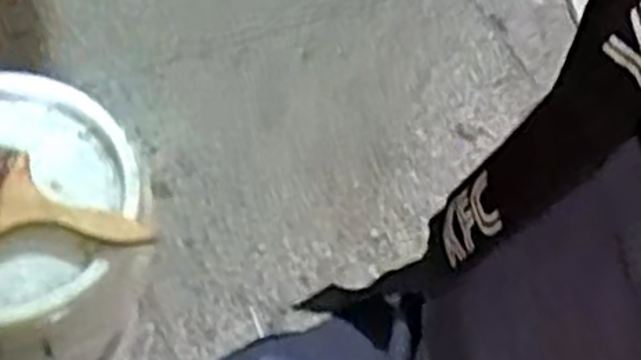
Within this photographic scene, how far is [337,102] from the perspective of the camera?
149.0 cm

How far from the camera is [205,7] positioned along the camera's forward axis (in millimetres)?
1515

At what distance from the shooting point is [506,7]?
166.8cm

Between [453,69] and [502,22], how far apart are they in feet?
0.477

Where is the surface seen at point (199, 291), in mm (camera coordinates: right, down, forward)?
(-164, 151, 1273)

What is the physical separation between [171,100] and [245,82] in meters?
0.134

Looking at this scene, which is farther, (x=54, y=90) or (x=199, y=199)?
(x=199, y=199)

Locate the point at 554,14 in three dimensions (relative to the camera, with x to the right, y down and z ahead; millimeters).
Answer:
(425, -303, 1714)

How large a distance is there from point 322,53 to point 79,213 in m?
0.825

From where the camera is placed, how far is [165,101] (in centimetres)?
138.3

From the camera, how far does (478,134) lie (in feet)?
5.101

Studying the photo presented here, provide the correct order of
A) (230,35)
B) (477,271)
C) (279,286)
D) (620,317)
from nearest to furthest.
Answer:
(620,317), (477,271), (279,286), (230,35)

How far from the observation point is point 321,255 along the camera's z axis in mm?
1349

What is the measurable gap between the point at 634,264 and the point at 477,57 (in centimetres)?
139.2

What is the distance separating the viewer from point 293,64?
4.938 ft

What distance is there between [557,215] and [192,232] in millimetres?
1055

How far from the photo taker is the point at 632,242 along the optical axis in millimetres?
250

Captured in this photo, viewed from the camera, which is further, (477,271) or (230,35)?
(230,35)

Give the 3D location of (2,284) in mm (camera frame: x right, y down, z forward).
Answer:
(-255, 84, 742)

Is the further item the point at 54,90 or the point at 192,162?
the point at 192,162

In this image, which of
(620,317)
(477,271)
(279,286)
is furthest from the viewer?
(279,286)

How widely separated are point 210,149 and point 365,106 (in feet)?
0.927

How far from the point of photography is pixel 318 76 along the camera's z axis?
150.2 cm
